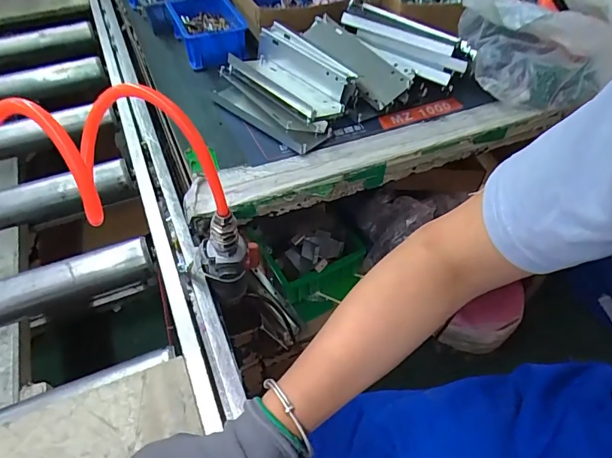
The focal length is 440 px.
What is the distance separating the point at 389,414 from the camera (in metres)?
0.491

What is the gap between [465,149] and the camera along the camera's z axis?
581 millimetres

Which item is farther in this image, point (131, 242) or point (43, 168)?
point (43, 168)

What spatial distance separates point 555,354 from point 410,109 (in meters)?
0.354

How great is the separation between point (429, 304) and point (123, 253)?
1.116ft

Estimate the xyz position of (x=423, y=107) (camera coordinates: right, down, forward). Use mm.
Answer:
(163, -168, 608)

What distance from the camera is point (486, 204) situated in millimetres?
301

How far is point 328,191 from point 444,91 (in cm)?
23.8

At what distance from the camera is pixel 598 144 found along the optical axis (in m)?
0.233

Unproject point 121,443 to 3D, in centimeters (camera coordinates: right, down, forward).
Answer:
(-14.6, 17.0, 34.8)

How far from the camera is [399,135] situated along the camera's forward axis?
1.866 feet

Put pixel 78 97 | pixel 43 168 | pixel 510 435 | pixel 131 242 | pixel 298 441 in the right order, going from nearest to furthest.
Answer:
pixel 298 441, pixel 510 435, pixel 131 242, pixel 43 168, pixel 78 97

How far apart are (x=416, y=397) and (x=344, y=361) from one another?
240 millimetres

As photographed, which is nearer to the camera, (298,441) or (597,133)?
(597,133)

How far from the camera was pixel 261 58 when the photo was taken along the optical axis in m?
0.658

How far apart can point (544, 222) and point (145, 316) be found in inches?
41.96

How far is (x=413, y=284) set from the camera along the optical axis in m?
0.337

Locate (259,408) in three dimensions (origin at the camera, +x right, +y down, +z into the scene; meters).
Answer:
(-0.033, 0.127, 0.311)

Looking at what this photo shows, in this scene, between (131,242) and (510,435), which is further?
(131,242)

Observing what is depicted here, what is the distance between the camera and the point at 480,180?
92.5 centimetres

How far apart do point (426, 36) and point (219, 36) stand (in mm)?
315

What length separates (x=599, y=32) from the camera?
0.535 meters

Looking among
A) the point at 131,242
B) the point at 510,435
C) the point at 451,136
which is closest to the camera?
the point at 510,435
